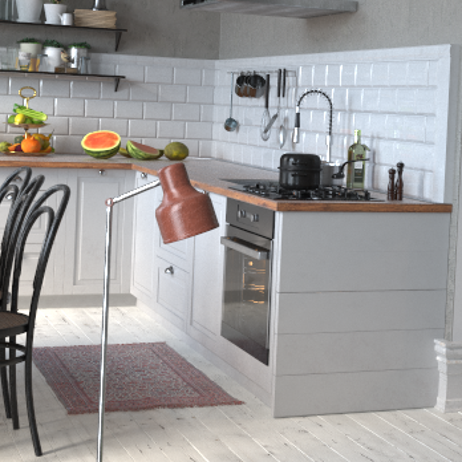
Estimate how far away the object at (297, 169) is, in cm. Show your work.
Endpoints: (279, 170), (321, 170)
Real span ~ 17.4 cm
Span in pixels = 321 - 279 = 42 px
Focal length ~ 1180 px
Distance = focal length * real span / span in pixels = 1180 * 17.4 / 42 = 488.9 cm
